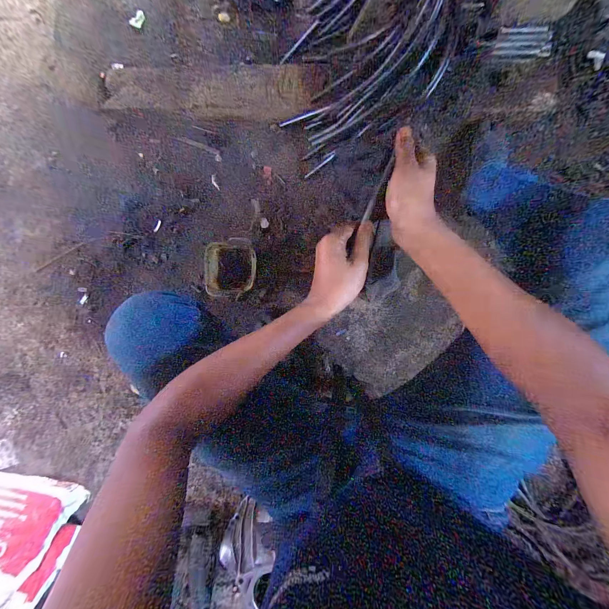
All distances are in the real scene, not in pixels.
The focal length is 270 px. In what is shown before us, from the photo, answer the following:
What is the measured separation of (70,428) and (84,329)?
0.314m

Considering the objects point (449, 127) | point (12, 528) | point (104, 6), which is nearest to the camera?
point (449, 127)

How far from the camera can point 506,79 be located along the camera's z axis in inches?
25.59

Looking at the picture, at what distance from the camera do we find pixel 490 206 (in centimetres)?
56.5

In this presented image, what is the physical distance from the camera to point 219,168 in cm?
78.3

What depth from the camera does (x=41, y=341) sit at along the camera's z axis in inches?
34.44

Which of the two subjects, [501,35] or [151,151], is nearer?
[501,35]

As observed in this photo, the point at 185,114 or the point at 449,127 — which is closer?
the point at 449,127

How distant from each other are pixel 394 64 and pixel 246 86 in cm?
41.1

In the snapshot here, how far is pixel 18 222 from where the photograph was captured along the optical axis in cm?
89.3

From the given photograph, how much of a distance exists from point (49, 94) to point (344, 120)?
1001mm

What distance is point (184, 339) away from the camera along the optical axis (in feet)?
3.312

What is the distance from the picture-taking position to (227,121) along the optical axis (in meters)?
0.757

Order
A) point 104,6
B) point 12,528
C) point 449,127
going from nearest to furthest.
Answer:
point 449,127 < point 12,528 < point 104,6

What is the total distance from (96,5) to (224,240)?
0.929 meters

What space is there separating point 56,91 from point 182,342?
929 millimetres

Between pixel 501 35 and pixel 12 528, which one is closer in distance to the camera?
pixel 501 35

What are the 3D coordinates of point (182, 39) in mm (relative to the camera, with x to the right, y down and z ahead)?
(-377, -822, 827)

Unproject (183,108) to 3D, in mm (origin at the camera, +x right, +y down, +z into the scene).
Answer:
(-339, -549, 748)

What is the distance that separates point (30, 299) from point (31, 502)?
1.964ft

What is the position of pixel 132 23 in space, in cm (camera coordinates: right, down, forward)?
(-53.7, -87.7, 83.3)

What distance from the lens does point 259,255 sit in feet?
2.465

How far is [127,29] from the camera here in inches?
33.94
